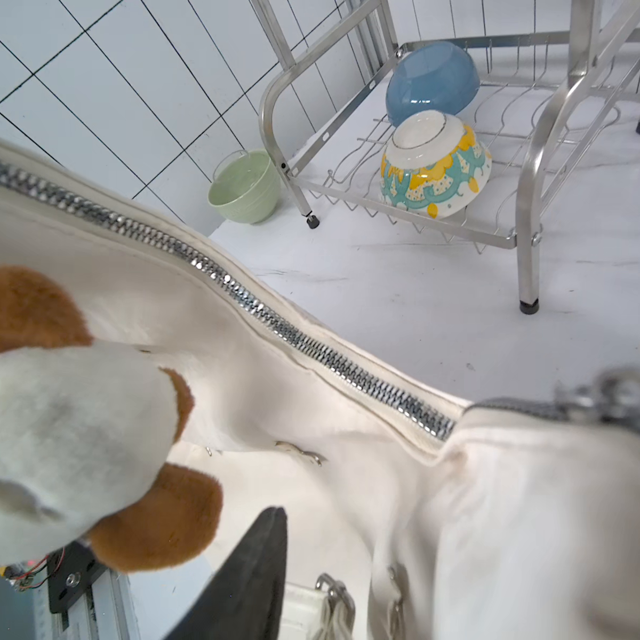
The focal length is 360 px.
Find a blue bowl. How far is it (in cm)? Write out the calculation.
Location: (433, 81)
Edge pixels: (386, 90), (477, 71)
Size in pixels = sqrt((477 - 386)**2 + (90 - 71)**2) = 93 px
Physical size ~ 10.4 cm
Depth = focal length * physical size / size in pixels = 360 * 10.4 / 93 = 40.3 cm
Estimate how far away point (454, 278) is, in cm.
37.0
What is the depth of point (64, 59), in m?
0.455
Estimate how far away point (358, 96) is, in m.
0.474
